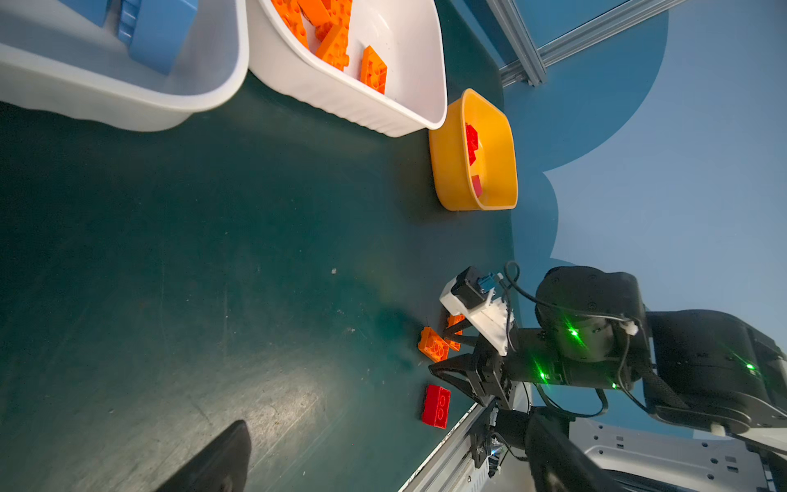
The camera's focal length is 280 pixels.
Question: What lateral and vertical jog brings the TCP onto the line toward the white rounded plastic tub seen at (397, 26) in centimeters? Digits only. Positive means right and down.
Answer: 1.2, -17.9

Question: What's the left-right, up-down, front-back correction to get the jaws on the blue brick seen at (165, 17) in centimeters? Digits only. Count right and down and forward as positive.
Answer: -11.1, -12.8, 11.2

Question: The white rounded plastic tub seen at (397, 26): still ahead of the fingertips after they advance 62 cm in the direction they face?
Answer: No.

